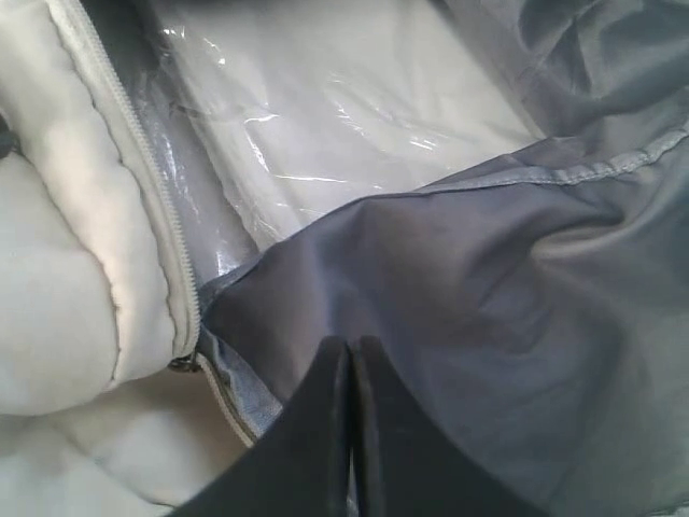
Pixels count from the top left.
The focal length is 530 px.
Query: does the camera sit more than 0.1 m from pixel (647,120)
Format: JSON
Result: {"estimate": true}
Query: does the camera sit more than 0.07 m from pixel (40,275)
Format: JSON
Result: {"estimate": true}
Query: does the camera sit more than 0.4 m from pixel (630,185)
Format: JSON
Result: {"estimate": false}
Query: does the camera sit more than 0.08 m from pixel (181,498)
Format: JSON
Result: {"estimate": true}
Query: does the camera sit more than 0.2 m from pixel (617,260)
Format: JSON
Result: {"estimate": true}
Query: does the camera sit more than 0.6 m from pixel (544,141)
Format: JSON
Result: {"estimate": false}
